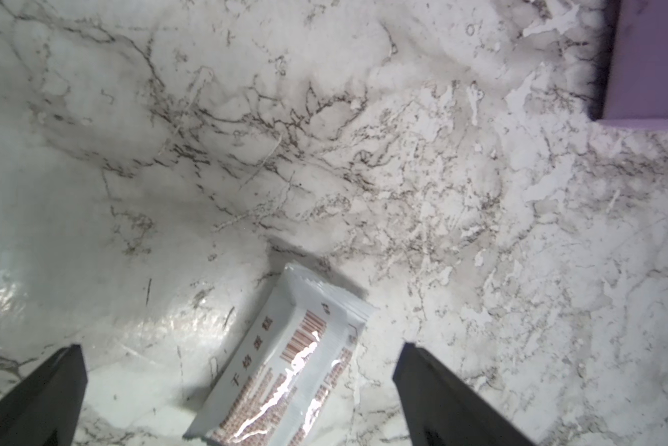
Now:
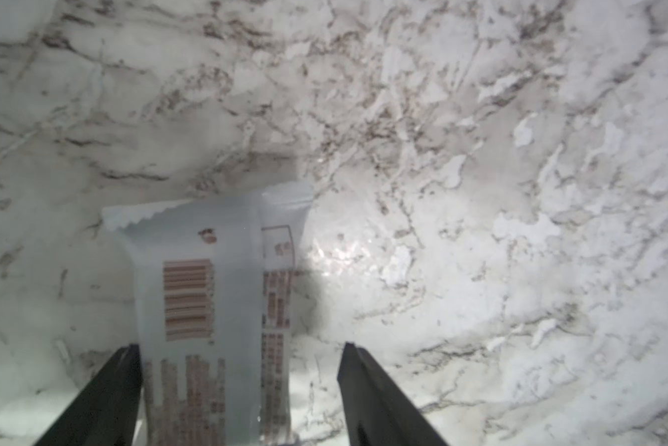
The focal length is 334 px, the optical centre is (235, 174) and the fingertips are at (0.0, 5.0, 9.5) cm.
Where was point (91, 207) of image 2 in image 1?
[260, 267]
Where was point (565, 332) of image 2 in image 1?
[490, 386]
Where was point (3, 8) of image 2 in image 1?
[250, 144]
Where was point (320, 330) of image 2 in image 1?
[365, 369]
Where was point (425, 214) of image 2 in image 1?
[429, 299]
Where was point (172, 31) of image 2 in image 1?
[328, 173]
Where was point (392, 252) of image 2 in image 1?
[410, 321]
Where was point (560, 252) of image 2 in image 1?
[490, 332]
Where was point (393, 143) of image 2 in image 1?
[420, 254]
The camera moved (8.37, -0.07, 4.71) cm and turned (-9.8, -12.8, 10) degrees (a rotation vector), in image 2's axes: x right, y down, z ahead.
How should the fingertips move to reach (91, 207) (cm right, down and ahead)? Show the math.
Same point in image 1: (260, 267)
Lens distortion: small
With the camera's turn undone = (260, 267) rotated by (9.8, 12.8, -10) degrees = (347, 198)
Disparity in x = 347 - 91 = 256 px
Pixels from centre = 347 - 235 = 112 px
Depth = (focal length · move right - pixels from centre · move ahead) / disparity = (334 · 8.37 - 112 · 4.71) / 256 = (2795.58 - 527.52) / 256 = 2268.06 / 256 = 8.9 cm
Right of the camera = (x - centre x) · depth / focal length = (91 - 235) · 8.9 / 334 = -3.8 cm
Down from the camera = (y - centre y) · depth / focal length = (207 - 174) · 8.9 / 334 = 0.9 cm
Offset = (right, down, depth) - fingertips = (-3.8, 0.9, 8.9) - (0.0, 5.0, 9.5) = (-3.8, -4.1, -0.6) cm
Between the fingers? no
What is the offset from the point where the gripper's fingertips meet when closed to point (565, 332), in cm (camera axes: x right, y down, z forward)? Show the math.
Same point in image 1: (490, 386)
Lens distortion: small
With the camera's turn undone = (490, 386) rotated by (9.8, 12.8, -10) degrees = (638, 293)
Disparity in x = 638 - 565 = 73 px
Pixels from centre = 638 - 235 = 403 px
Depth = (focal length · move right - pixels from centre · move ahead) / disparity = (334 · 8.37 - 403 · 4.71) / 73 = (2795.58 - 1898.13) / 73 = 897.45 / 73 = 12.3 cm
Right of the camera ≈ 12.2 cm
Down from the camera ≈ 5.5 cm
Offset = (right, down, depth) - fingertips = (12.2, 5.5, 12.3) - (0.0, 5.0, 9.5) = (12.2, 0.5, 2.8) cm
Between the fingers? no
